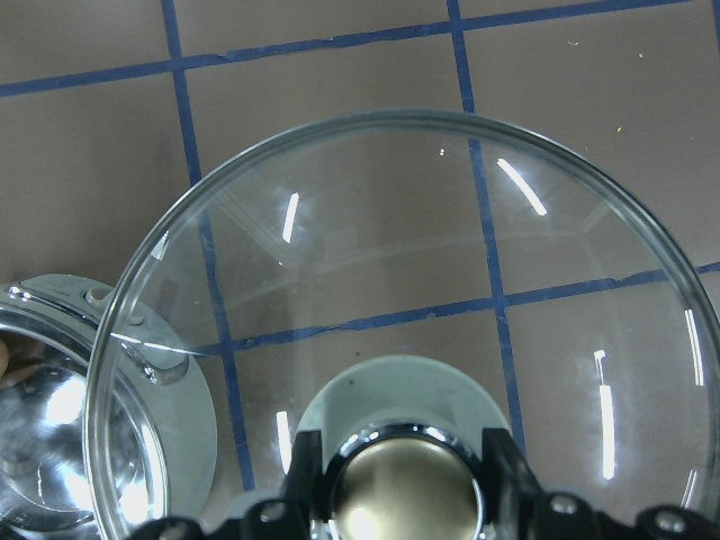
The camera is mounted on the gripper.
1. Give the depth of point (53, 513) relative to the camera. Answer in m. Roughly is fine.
That's 0.38 meters.
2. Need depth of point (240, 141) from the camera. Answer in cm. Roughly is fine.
Approximately 43 centimeters.
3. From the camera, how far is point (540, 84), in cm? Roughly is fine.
Depth: 44 centimeters.
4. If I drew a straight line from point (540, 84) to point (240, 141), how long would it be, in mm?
258 millimeters
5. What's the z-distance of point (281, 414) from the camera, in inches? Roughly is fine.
About 17 inches from the camera.
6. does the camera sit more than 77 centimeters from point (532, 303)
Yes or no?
no
